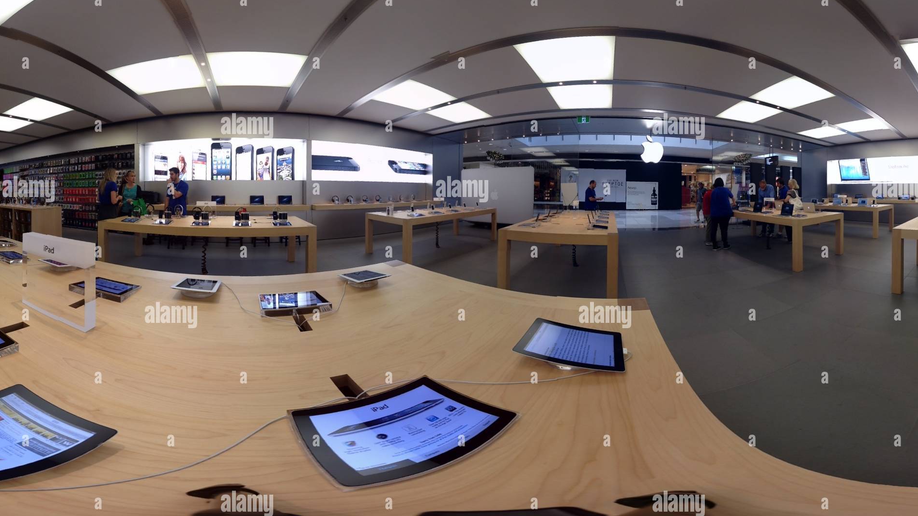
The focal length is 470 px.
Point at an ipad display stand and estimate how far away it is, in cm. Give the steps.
Position in the image: (64, 256)
Edge pixels: (42, 234), (90, 330)
Span in pixels = sqrt((90 - 42)^2 + (330 - 234)^2) = 107 px
True span: about 26.0 cm
Distance from the camera = focal length * true span / span in pixels = 470 * 26.0 / 107 = 114.2 cm
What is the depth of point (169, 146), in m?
1.593
